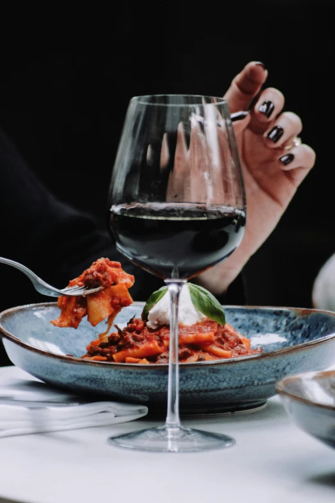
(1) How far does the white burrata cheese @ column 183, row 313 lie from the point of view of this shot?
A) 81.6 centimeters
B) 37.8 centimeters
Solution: A
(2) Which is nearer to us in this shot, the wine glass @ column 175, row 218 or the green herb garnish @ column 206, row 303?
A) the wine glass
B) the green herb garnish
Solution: A
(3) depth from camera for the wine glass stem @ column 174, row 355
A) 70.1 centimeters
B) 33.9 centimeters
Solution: A
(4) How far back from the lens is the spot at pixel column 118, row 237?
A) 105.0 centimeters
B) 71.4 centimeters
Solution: B
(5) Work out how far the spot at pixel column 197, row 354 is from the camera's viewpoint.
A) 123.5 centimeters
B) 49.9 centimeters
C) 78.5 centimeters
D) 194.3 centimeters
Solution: C
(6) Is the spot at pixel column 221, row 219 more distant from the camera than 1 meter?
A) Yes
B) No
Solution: B
